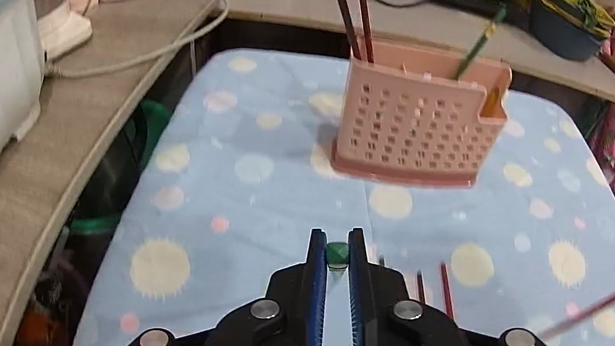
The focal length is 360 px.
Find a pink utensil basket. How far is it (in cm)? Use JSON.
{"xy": [412, 125], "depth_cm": 37.4}
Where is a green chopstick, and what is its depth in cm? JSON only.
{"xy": [461, 71], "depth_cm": 38.9}
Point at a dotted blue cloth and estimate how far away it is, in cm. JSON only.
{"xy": [232, 194], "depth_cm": 38.2}
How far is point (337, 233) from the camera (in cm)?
36.5
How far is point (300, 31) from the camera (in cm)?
67.6
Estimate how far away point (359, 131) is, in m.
0.391
